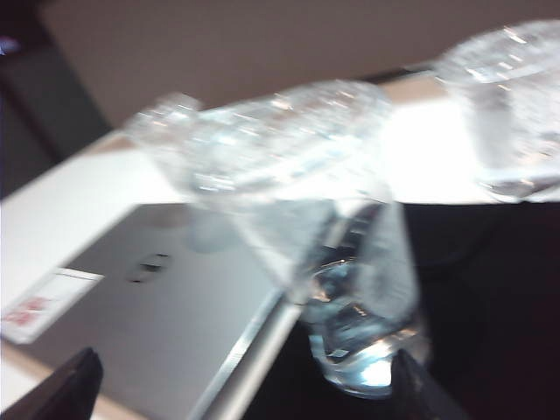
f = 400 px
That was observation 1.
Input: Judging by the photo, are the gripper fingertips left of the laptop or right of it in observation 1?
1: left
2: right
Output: 2
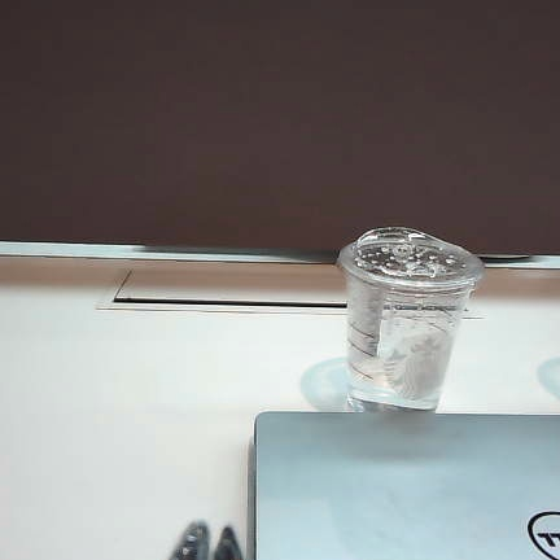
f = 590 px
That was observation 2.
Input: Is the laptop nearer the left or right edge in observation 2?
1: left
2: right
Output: 2
